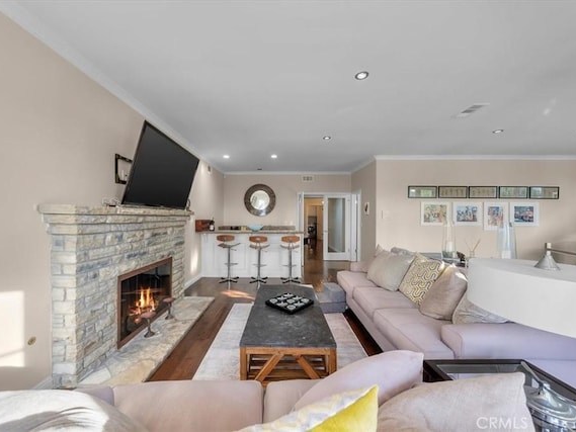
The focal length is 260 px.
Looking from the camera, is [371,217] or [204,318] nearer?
[204,318]

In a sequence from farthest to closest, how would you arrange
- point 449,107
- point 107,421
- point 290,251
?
point 290,251 → point 449,107 → point 107,421

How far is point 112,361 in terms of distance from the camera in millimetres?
2160

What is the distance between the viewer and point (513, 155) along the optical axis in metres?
5.09

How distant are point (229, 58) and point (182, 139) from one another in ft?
7.63

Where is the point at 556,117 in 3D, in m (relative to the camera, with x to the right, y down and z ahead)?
(3.23, -1.19, 3.22)

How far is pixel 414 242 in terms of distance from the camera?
17.2 feet

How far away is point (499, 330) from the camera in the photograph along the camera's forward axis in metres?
1.67

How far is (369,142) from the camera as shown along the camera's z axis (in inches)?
167

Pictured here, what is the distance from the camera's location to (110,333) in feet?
7.35

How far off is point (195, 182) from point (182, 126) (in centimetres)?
154

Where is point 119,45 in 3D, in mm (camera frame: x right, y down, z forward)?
(-1223, -1239, 1812)

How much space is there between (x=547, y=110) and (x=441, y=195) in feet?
7.60

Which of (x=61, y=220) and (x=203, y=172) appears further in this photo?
(x=203, y=172)

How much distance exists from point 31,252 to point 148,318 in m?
1.25

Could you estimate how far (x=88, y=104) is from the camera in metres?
2.12

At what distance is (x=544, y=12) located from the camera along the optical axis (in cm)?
157

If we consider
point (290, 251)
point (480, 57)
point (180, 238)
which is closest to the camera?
point (480, 57)

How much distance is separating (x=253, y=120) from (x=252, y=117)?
10 centimetres

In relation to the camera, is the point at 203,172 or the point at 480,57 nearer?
the point at 480,57

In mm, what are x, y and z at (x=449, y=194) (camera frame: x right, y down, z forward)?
(3185, -420, 5192)

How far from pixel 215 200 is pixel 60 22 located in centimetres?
470

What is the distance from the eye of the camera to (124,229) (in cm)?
240
